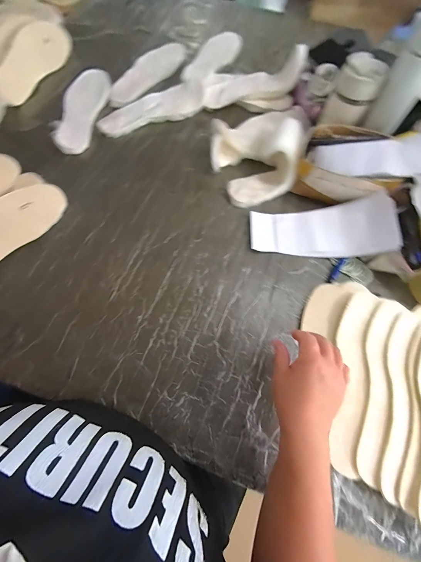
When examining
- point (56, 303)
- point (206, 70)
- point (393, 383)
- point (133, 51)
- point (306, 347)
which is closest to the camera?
point (306, 347)

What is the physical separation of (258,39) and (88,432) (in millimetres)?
974

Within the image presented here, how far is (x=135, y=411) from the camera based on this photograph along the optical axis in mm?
368

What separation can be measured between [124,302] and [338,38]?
80.1cm

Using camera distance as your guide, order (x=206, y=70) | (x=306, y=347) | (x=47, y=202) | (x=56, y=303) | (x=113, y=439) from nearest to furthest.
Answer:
(x=113, y=439) → (x=306, y=347) → (x=56, y=303) → (x=47, y=202) → (x=206, y=70)

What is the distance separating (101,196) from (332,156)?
489 millimetres

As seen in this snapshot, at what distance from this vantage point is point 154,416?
14.44 inches

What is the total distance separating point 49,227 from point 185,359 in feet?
1.249

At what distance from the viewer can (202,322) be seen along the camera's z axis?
42.9cm

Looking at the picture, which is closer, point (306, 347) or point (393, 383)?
point (306, 347)

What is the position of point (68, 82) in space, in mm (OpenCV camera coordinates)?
(-373, -521, 625)

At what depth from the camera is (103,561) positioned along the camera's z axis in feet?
0.556

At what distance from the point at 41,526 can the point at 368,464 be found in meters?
0.387

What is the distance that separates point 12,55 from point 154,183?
0.489 m

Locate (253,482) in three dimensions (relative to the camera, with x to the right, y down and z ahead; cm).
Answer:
(6.2, 28.8, 34.1)

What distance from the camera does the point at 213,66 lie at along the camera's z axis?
0.654 meters

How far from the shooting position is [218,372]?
397mm

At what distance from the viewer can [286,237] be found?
0.489 m

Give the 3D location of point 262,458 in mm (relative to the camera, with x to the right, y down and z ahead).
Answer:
(77, 262, 351)

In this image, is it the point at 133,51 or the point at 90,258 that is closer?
the point at 90,258

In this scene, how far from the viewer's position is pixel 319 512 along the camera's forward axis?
0.788 feet

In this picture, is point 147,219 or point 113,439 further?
point 147,219

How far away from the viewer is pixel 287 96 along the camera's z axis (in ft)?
1.981
